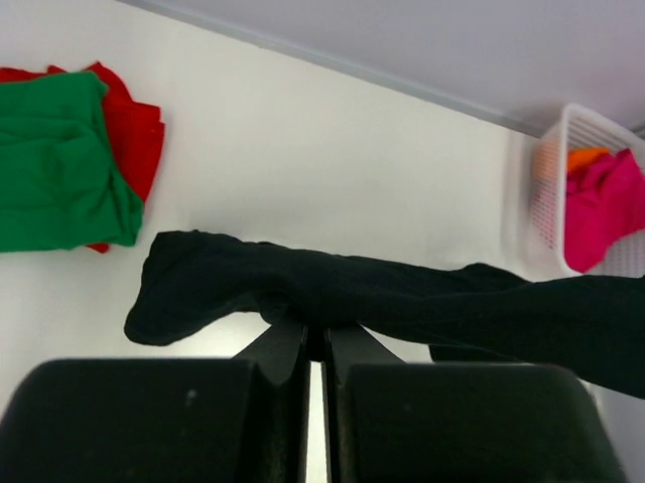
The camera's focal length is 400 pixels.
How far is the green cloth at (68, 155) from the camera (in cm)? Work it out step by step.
True size ≈ 21.2 cm
Opposite edges: (65, 74), (72, 248)
Apparent size = √((72 - 65)² + (248 - 74)²) = 174 px
Depth = focal length × true size / apparent size = 400 × 21.2 / 174 = 48.7 cm
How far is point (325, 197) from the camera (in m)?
0.654
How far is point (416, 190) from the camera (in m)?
0.718
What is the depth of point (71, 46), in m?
0.567
